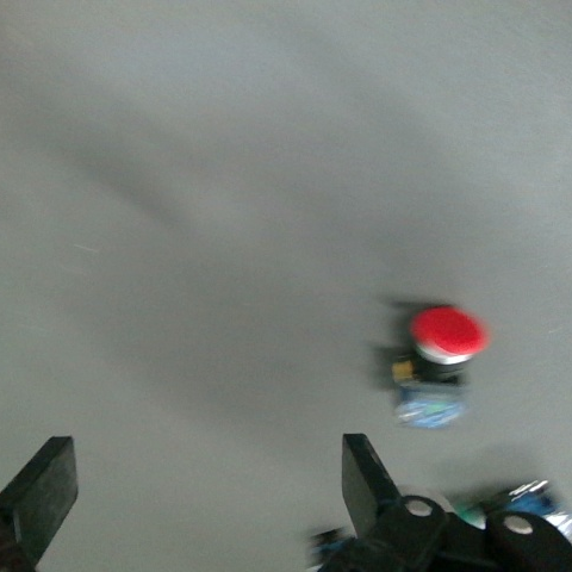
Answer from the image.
**Question:** Tell me how to nudge the arm so it's aiming right at the red button at [446, 328].
[A] right 13.1 centimetres / up 3.1 centimetres
[B] right 13.1 centimetres / down 3.1 centimetres
[C] left 13.1 centimetres / up 3.1 centimetres
[D] left 13.1 centimetres / down 3.1 centimetres
**Answer:** A

**Question:** please estimate depth for the red button at [446, 328]
[A] 113.0 centimetres
[B] 55.2 centimetres
[C] 26.9 centimetres
**Answer:** C

